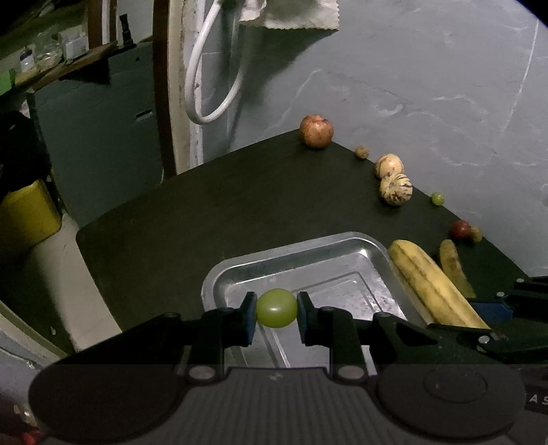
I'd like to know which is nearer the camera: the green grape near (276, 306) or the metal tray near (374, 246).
the green grape

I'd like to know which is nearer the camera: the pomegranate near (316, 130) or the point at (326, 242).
the point at (326, 242)

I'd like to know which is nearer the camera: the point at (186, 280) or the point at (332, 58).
the point at (186, 280)

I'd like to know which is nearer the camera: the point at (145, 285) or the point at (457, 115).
the point at (145, 285)

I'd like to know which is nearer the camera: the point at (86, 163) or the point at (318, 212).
the point at (318, 212)

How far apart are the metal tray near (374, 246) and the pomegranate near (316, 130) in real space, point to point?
242mm

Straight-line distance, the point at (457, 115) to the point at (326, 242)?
313mm

